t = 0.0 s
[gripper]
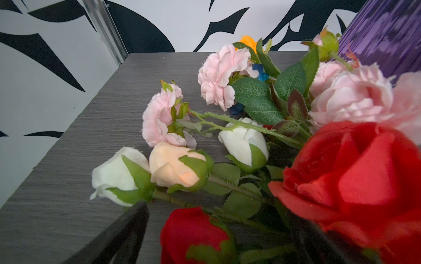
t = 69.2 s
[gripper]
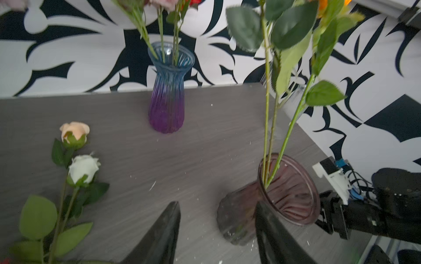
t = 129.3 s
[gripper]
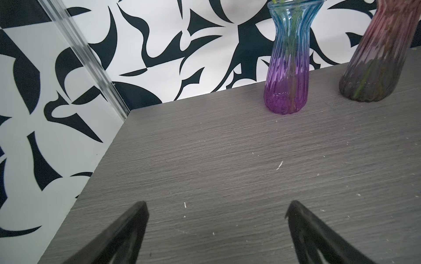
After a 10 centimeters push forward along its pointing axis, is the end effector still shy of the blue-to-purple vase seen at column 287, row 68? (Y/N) Y
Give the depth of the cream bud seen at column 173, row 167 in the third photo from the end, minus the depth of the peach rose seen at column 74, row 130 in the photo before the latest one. -22.7 centimeters
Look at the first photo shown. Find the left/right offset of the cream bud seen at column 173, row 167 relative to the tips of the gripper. 3.2 centimeters to the left
